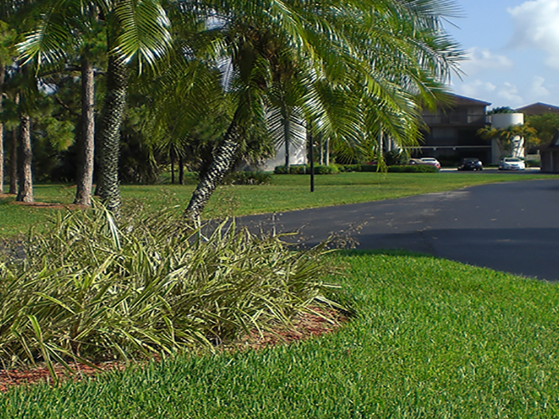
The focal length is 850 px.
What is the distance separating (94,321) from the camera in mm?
4999

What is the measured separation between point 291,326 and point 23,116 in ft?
56.1

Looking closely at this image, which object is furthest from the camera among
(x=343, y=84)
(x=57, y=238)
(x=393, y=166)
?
(x=393, y=166)

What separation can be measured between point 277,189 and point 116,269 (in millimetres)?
27734

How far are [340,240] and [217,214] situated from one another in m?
5.12

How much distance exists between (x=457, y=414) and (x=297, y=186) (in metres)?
33.1

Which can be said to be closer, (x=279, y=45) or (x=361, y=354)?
(x=361, y=354)

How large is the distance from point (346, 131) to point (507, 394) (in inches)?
177

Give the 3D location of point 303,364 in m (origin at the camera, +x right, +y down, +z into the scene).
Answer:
(0.14, 0.92, 5.03)

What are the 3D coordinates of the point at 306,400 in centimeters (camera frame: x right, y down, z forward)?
(14, 99, 439)

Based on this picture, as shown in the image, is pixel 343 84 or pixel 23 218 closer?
pixel 343 84

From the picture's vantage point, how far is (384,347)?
18.0ft

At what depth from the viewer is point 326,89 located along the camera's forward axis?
8715mm

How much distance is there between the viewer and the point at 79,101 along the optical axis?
83.5ft

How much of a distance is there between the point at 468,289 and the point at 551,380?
326 centimetres

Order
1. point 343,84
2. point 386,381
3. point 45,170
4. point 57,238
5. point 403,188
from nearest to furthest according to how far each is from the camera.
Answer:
1. point 386,381
2. point 57,238
3. point 343,84
4. point 403,188
5. point 45,170

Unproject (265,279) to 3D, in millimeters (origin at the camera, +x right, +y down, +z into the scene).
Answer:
(-102, 495, 6023)

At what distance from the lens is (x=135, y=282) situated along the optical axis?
5.47 m

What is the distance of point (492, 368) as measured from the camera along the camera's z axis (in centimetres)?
514

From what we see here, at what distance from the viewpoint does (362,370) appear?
4.94 m

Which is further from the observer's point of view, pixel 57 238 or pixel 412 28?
pixel 412 28

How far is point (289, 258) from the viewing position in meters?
6.84

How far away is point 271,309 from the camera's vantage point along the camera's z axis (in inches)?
233
